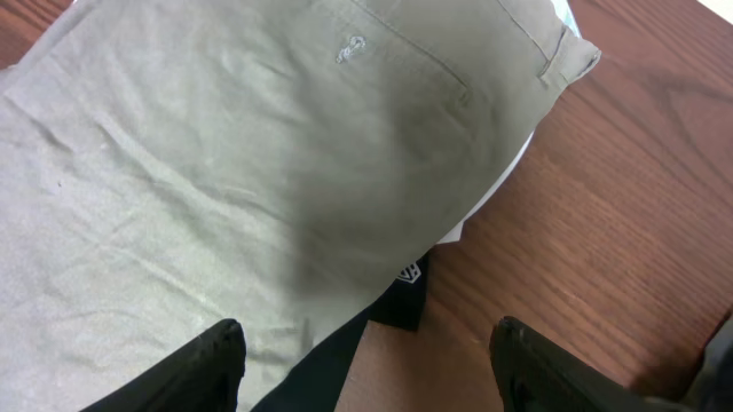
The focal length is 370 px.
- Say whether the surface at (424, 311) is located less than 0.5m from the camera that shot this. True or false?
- true
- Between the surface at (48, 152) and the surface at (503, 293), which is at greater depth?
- the surface at (503, 293)
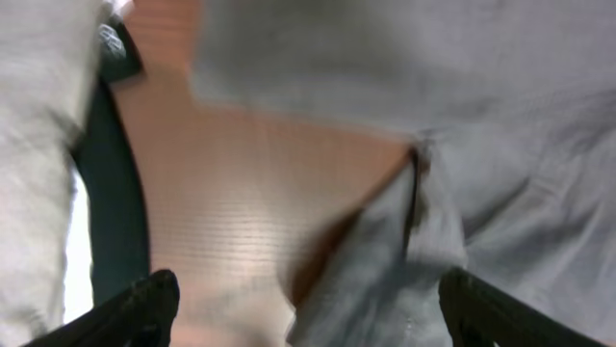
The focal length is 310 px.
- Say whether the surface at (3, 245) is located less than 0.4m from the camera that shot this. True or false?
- true
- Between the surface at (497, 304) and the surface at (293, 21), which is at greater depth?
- the surface at (293, 21)
